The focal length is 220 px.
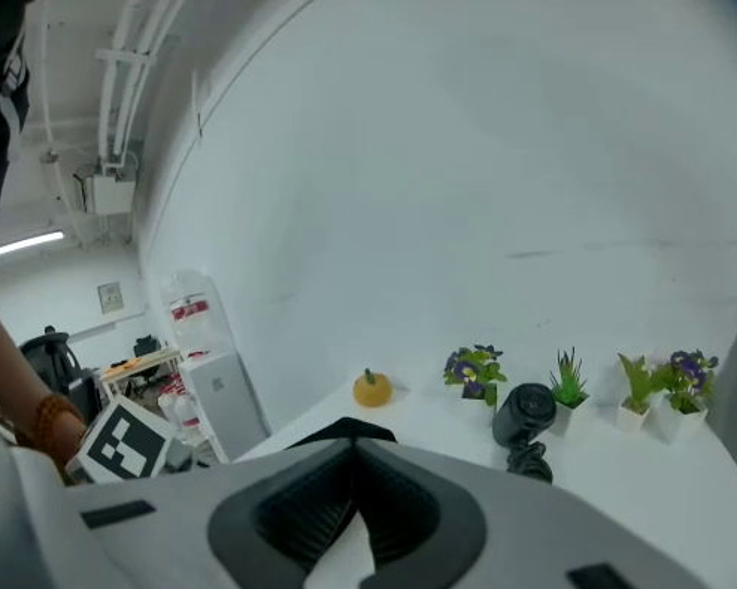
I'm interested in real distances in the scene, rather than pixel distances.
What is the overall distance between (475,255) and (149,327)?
17.787ft

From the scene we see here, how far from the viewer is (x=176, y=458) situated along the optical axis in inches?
4.79

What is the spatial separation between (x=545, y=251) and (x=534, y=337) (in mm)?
166

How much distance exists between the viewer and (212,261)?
3.629 ft

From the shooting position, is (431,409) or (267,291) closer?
(431,409)

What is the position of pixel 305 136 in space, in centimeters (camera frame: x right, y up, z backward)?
(-18.5, 49.3, -61.8)

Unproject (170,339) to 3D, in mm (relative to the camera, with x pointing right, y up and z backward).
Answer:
(-2672, -529, -2363)

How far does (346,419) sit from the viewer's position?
41.4 centimetres

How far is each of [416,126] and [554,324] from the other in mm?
497

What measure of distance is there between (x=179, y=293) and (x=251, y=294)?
0.48 metres

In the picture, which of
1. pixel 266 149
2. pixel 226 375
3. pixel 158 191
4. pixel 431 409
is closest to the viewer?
pixel 431 409

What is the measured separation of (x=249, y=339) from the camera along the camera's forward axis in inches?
39.35

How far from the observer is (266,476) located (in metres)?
0.06

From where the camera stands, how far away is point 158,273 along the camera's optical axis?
213.3cm

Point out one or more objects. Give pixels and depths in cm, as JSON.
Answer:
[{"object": "dryer", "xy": [525, 415], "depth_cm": 24.4}]

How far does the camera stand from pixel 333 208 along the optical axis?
0.60 meters

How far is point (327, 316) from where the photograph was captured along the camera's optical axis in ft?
2.23

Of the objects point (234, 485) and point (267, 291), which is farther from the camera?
point (267, 291)
